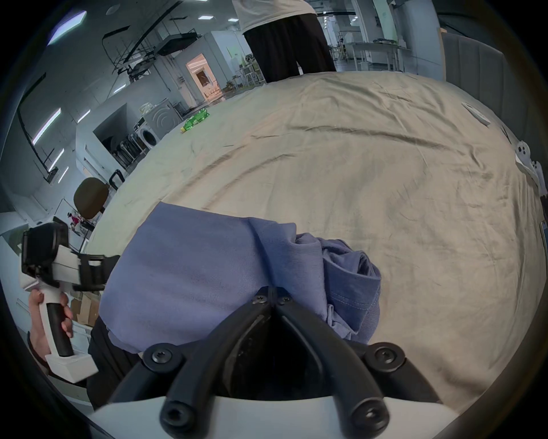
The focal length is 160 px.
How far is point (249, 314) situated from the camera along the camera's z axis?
7.4 centimetres

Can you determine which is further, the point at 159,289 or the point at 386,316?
the point at 159,289

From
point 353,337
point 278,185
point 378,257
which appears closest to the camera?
point 353,337

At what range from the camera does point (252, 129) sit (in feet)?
1.040

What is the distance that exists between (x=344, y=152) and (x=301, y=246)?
151mm

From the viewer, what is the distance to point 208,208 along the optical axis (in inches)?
8.26

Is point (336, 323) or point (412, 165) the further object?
point (412, 165)

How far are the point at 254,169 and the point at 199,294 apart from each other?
173mm

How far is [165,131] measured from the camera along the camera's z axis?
194.2cm

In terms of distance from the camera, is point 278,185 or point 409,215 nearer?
point 409,215

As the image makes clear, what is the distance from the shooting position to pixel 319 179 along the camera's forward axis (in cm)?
17.4

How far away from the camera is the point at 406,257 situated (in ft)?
0.329

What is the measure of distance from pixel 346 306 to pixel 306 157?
0.585 ft

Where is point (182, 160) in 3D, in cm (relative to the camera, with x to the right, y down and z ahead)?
(-24.3, -15.6, 36.9)

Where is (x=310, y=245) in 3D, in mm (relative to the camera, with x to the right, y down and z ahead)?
(24, 17, 105)

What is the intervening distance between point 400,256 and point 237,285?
136 millimetres

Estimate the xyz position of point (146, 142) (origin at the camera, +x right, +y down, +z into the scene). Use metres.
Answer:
(-2.234, -1.343, 2.042)

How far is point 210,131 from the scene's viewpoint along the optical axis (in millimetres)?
427

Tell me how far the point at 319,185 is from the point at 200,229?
0.141 meters

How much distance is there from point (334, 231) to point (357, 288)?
6.0 cm

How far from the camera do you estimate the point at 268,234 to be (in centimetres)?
12.4

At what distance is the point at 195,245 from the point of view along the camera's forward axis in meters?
0.158

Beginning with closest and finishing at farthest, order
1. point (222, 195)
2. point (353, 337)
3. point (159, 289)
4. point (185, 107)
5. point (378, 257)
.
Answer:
point (353, 337) → point (378, 257) → point (159, 289) → point (222, 195) → point (185, 107)
